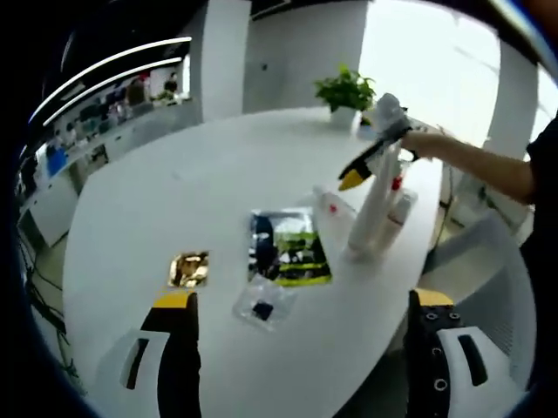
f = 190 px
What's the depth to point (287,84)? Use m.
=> 2.297 metres.
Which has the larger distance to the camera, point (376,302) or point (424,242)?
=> Point (424,242).
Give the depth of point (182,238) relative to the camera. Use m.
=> 0.278 metres.
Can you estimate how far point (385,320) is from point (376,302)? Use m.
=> 0.030 metres.
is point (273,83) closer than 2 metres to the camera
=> Nope.
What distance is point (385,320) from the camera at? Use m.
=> 0.200 metres.
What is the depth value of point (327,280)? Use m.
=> 0.247 metres.
